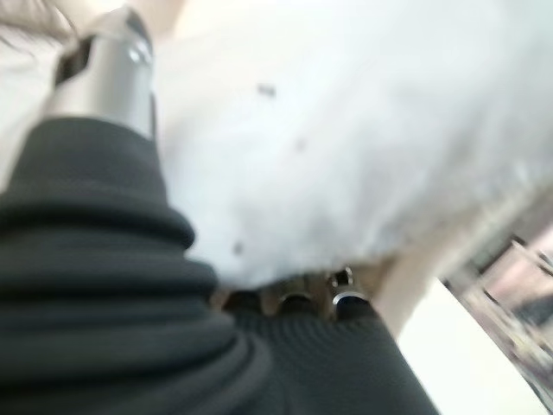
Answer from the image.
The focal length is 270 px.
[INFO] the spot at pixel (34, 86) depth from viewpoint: 61.6 cm
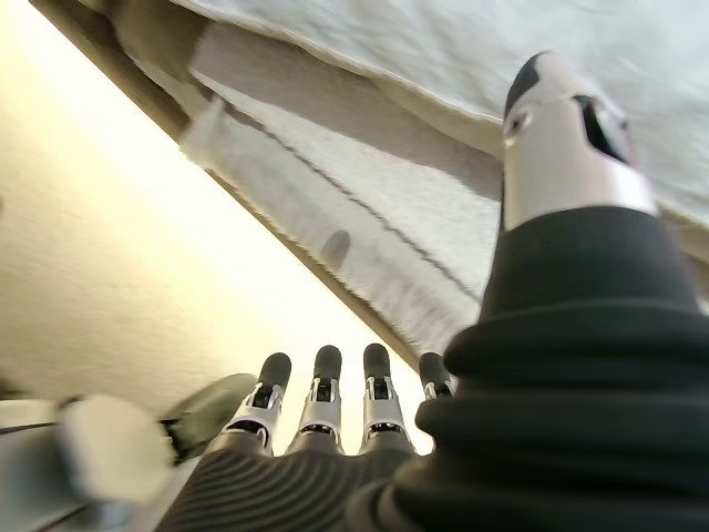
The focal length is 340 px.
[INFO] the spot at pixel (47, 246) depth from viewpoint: 42.5 cm
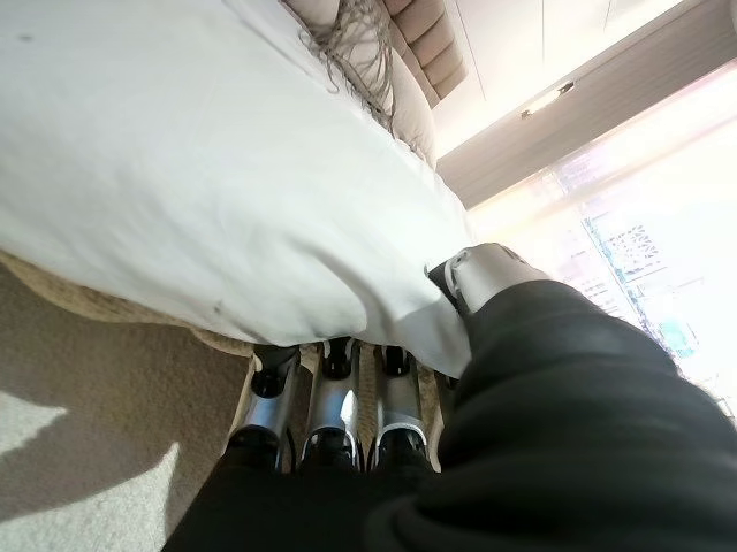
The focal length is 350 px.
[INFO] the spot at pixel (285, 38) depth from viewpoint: 83.4 cm
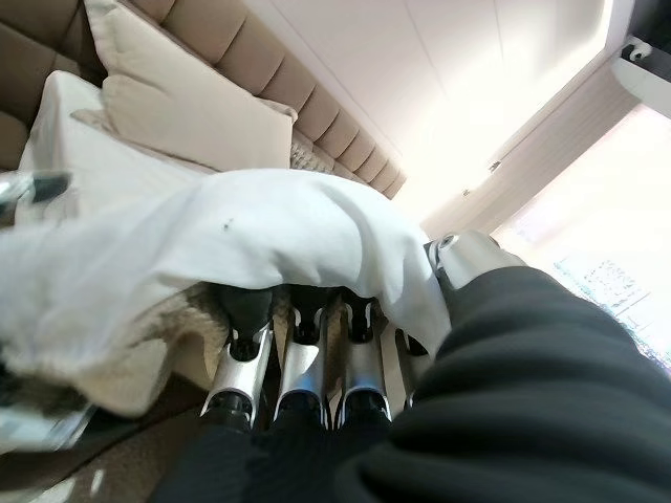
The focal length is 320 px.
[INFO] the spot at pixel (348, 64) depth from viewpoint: 157.2 cm
